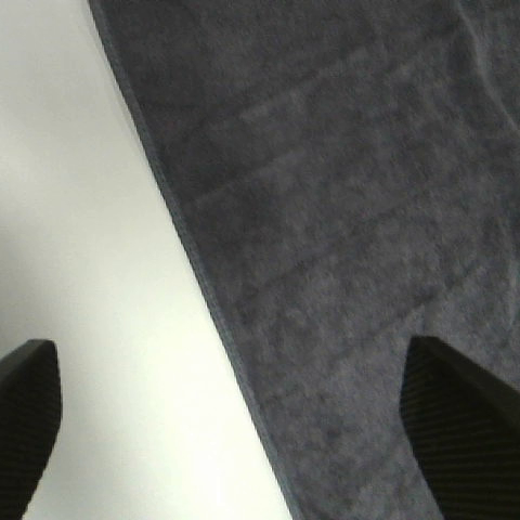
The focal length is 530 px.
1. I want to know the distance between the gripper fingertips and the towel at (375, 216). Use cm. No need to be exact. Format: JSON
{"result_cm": 20}
